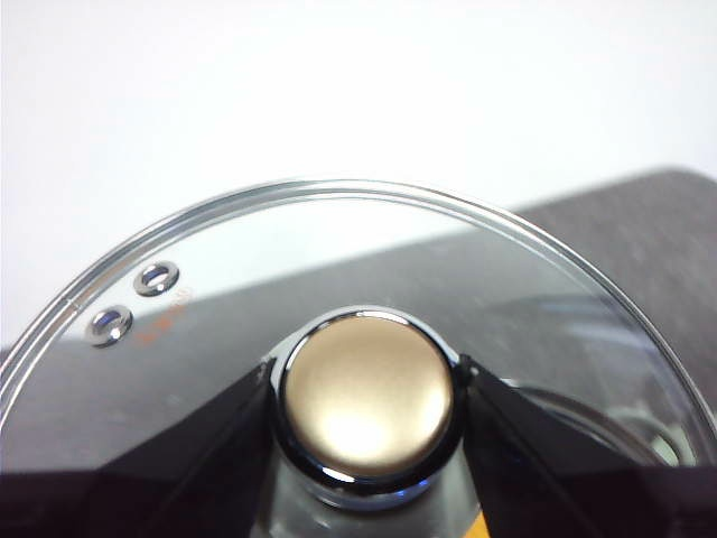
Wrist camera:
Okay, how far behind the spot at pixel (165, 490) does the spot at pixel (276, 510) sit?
Roughly 4 cm
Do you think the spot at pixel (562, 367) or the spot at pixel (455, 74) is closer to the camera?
The spot at pixel (562, 367)
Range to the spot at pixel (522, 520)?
Roughly 9 cm
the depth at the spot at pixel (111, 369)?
Roughly 69 cm
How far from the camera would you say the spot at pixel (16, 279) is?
Roughly 68 cm
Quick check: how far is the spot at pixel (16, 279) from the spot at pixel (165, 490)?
Roughly 76 cm
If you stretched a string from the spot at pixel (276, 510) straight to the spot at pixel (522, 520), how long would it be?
Roughly 6 cm
